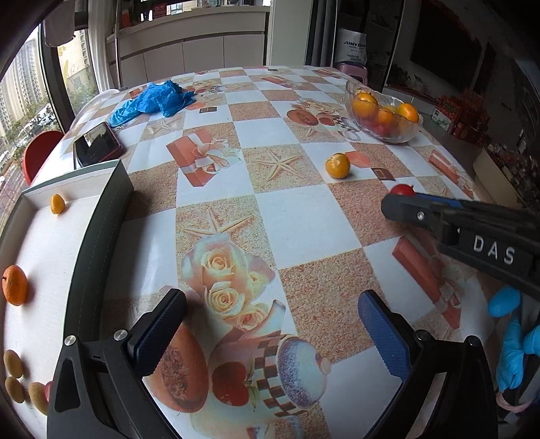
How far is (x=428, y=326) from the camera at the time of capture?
0.351ft

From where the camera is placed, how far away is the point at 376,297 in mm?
96

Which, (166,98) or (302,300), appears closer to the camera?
(302,300)

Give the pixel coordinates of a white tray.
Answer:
(44, 236)

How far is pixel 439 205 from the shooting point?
0.276ft

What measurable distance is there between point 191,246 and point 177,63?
1.582 meters

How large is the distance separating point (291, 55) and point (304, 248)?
1.552 meters

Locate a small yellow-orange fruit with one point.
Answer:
(57, 203)

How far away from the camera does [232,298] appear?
0.383ft

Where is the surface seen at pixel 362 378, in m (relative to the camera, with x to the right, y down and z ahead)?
(0.053, 0.086, 0.091)

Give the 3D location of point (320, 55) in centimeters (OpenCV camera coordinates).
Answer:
(34.6, -127.2, 108.2)

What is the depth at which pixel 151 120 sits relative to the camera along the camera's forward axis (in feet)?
0.801

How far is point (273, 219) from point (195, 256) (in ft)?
0.200

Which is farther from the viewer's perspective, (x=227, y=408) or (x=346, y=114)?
(x=346, y=114)

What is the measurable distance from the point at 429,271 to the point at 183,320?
18.4 centimetres

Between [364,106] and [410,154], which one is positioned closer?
[364,106]

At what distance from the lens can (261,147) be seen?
202 mm

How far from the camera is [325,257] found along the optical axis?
5.35 inches

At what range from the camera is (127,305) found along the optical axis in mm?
105
